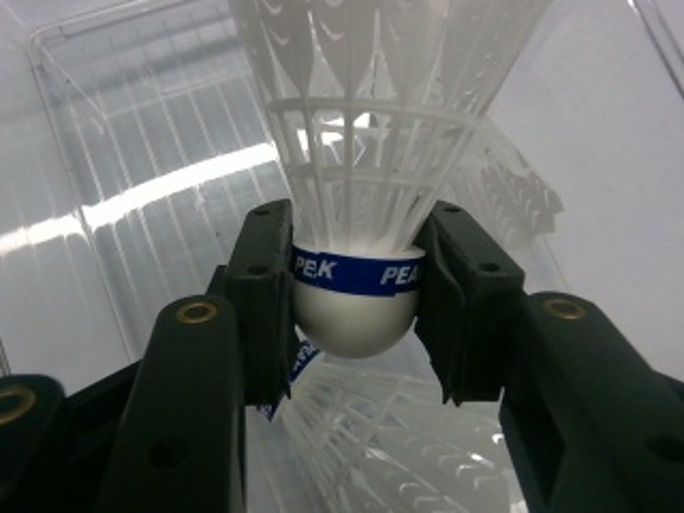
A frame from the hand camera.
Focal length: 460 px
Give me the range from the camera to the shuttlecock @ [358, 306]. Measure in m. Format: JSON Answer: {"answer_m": 0.089}
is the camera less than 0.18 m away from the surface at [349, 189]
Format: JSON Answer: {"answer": true}
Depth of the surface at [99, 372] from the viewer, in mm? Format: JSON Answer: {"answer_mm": 148}
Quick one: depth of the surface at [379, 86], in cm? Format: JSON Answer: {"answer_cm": 7.3}
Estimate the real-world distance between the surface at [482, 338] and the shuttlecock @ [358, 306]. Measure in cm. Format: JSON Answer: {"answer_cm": 2.3}
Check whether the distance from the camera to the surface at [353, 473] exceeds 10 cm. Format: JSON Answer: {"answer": true}
